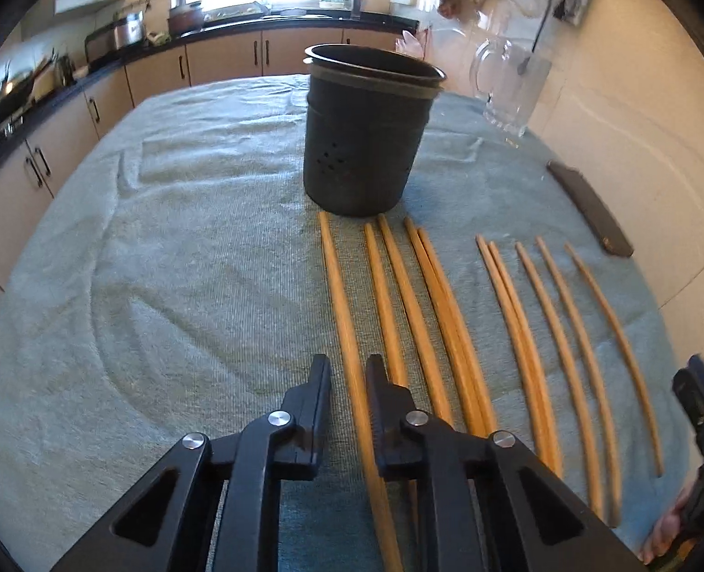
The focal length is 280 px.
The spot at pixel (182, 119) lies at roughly 27 centimetres from the camera.
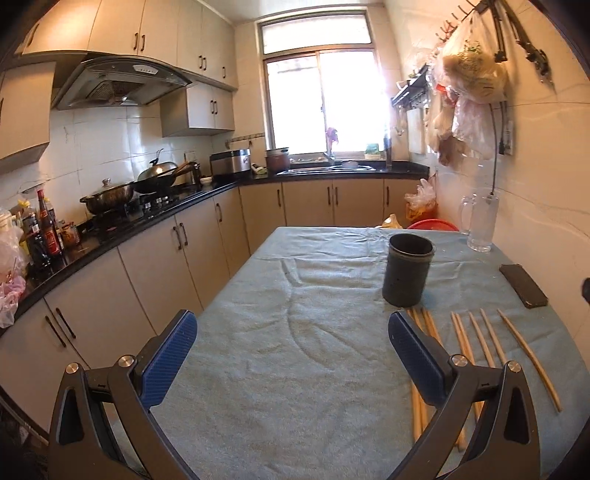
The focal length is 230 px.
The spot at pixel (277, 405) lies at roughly 21 centimetres from the camera.
